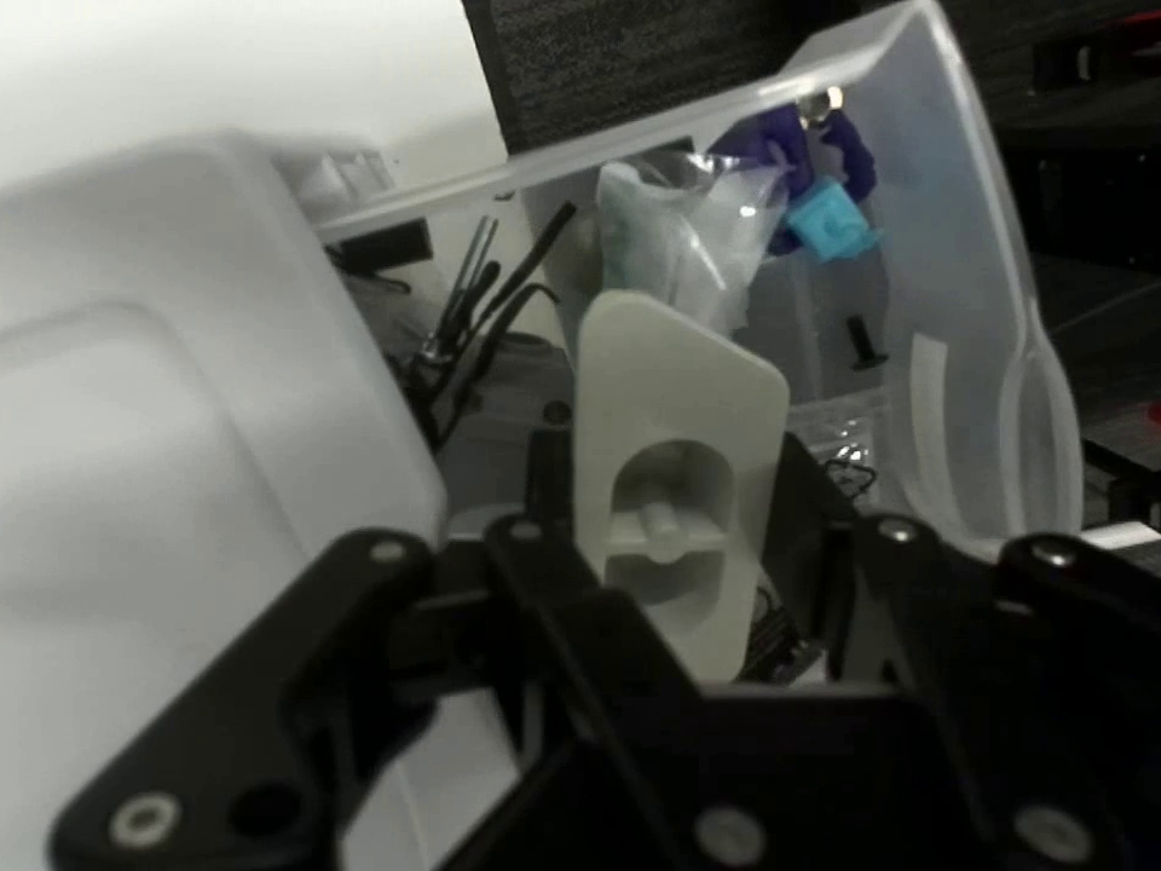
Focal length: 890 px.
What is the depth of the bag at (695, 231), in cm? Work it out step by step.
Actual size ≈ 3.4 cm
Edges: (597, 195), (763, 257)
Size in the image = √((763 − 597)² + (257 − 195)²) = 177 px
Depth = focal length × actual size / size in the image = 890 × 3.4 / 177 = 17.1 cm
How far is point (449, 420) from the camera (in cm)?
17.3
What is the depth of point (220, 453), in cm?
13.3
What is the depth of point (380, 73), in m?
0.273
